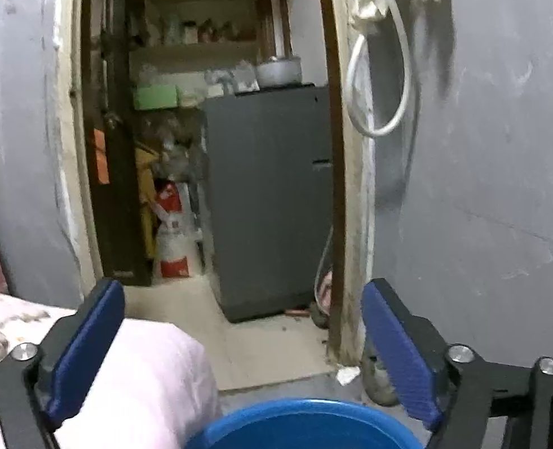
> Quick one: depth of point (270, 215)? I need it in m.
around 1.214 metres
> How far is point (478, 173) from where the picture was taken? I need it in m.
around 0.601 metres
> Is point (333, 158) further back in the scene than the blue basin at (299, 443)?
yes
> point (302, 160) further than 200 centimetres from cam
no
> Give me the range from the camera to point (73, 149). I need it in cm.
around 68.3 centimetres
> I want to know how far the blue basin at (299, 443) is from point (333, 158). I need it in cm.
around 74.9 centimetres
